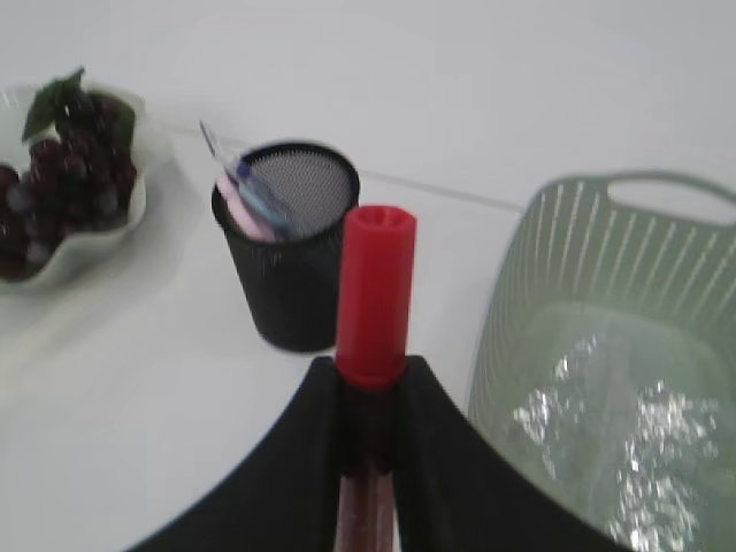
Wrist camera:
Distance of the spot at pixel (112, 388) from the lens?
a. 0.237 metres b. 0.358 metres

b.

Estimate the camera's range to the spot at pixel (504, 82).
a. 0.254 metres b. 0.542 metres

b.

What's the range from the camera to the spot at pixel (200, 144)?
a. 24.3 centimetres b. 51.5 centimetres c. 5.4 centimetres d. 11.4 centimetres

b.

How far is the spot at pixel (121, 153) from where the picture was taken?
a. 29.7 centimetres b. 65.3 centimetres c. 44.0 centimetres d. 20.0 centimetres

c.

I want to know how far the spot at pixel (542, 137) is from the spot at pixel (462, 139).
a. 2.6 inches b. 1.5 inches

a.

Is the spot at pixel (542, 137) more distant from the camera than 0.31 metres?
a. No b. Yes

b.

